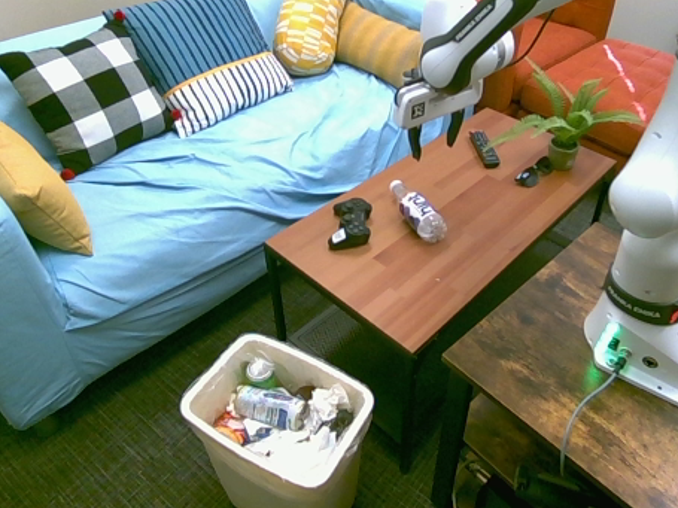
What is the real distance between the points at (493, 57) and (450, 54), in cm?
9.7
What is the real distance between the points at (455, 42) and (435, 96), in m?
0.23
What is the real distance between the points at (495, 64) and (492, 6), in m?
0.16
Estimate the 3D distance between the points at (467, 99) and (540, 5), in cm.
37.4
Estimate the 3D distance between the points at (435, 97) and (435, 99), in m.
0.003
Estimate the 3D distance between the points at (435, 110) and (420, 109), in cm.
4.0
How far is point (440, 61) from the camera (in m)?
0.94
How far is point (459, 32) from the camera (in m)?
0.90
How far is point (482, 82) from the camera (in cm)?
117.5
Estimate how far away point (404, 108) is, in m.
1.10
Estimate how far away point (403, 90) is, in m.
1.09
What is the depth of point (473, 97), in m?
1.19
